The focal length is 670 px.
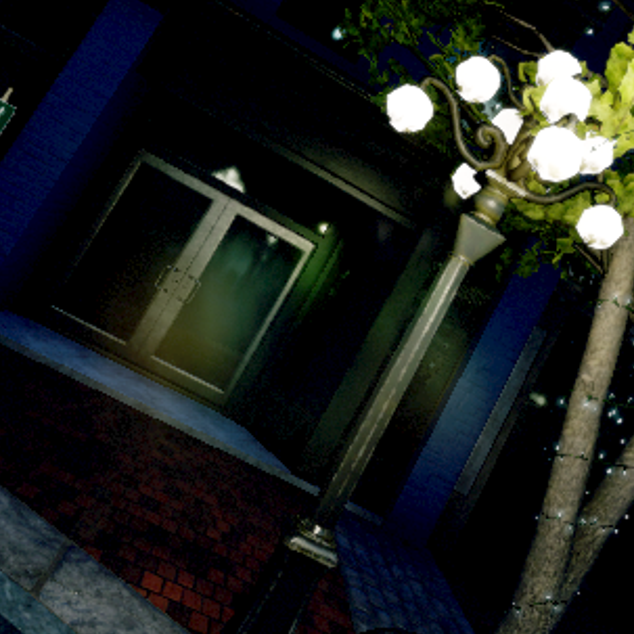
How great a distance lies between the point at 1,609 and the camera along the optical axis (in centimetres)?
350

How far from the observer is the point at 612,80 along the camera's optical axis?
3479mm

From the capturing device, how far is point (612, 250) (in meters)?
4.11

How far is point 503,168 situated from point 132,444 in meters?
4.21

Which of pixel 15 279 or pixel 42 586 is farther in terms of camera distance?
pixel 15 279

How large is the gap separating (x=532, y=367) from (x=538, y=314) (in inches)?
28.7

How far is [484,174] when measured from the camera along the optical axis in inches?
132

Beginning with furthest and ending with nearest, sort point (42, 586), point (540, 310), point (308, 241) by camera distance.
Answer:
point (308, 241)
point (540, 310)
point (42, 586)

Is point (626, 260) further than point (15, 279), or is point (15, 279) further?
point (15, 279)

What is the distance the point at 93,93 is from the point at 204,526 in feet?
13.6

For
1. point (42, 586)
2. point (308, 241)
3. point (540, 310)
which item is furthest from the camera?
point (308, 241)

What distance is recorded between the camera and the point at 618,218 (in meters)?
3.42

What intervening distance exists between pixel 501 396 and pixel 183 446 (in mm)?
3458

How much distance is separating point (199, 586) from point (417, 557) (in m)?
3.12

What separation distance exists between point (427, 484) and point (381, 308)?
1.91 meters

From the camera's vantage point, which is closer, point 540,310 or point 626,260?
point 626,260

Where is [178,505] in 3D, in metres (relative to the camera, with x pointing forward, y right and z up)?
(5.55, -0.97, -1.35)

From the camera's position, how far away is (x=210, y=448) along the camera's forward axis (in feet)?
23.6

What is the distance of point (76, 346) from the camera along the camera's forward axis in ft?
25.9

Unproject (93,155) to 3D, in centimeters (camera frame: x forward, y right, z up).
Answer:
(731, -230, 175)

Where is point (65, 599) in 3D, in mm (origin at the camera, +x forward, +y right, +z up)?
(3804, -1181, -1336)

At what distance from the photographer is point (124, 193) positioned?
800 centimetres

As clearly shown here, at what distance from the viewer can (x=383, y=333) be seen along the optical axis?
7.27 meters
